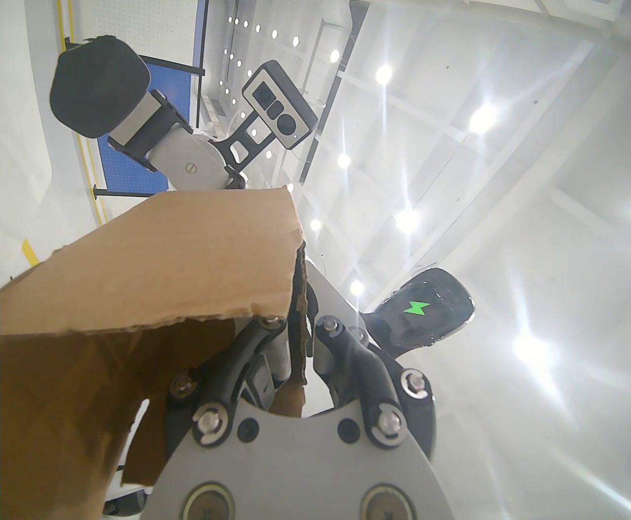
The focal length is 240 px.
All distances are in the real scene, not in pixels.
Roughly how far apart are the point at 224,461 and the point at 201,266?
51mm

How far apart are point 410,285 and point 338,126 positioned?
207.37 inches

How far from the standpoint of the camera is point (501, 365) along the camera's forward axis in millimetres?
2912

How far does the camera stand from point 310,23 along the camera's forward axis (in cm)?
452.7

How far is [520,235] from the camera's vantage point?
276.2 centimetres

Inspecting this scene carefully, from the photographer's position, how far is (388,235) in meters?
4.475

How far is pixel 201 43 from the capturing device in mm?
2084

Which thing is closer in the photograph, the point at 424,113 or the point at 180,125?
the point at 180,125

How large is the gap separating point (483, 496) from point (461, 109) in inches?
220.05

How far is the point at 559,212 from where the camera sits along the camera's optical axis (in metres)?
2.441

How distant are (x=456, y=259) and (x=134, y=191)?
4.551 m

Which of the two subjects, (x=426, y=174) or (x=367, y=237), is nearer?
(x=426, y=174)

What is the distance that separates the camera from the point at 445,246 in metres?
3.632

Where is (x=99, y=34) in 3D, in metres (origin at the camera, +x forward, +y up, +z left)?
(1.765, 1.976, 1.734)

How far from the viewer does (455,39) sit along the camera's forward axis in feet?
9.966

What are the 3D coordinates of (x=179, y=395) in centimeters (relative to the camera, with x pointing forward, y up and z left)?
(6.8, -3.9, 3.6)

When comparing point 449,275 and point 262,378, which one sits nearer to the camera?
point 262,378
